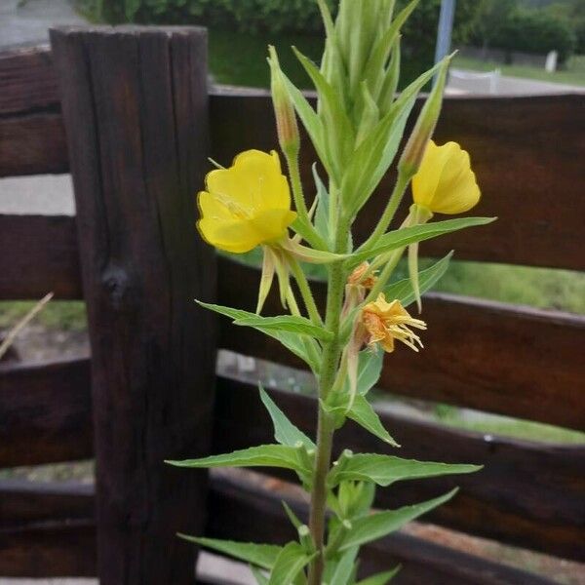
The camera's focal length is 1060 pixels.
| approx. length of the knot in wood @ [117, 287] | 4 cm |
